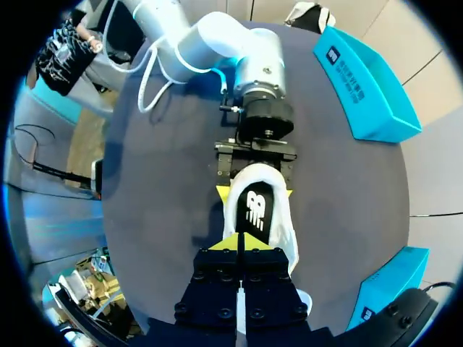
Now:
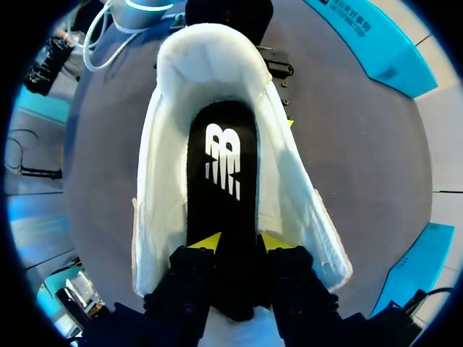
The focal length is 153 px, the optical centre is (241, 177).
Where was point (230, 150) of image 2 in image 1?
[259, 206]
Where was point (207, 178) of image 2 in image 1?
[246, 219]
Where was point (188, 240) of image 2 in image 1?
hidden
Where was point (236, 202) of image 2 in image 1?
[260, 231]
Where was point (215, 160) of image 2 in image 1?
[251, 210]
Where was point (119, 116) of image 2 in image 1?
[173, 163]
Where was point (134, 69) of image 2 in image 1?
[181, 121]
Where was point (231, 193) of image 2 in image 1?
[257, 227]
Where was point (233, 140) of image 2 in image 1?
[261, 201]
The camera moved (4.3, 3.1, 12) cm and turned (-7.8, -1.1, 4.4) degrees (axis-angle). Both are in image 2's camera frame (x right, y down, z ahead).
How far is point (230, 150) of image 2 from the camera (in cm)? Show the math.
Same point in image 1: (259, 206)
Lens distortion: small
Without the rotation = (259, 206) rotated by (7.8, 1.1, -4.4) degrees = (263, 183)
Shift in x = 263 - 230 = 33 px
Pixels from centre = 263 - 241 = 22 px
Depth = (focal length * move right - pixels from centre * move ahead) / shift = (153 * 4.3 - 22 * 12) / 33 = (657.9 - 264) / 33 = 393.9 / 33 = 11.9 cm
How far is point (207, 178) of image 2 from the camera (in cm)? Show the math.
Same point in image 1: (246, 219)
Lens distortion: small
Without the rotation = (246, 219) rotated by (7.8, 1.1, -4.4) degrees = (251, 197)
Shift in x = 251 - 207 = 44 px
Pixels from centre = 251 - 241 = 10 px
Depth = (focal length * move right - pixels from centre * move ahead) / shift = (153 * 4.3 - 10 * 12) / 44 = (657.9 - 120) / 44 = 537.9 / 44 = 12.2 cm
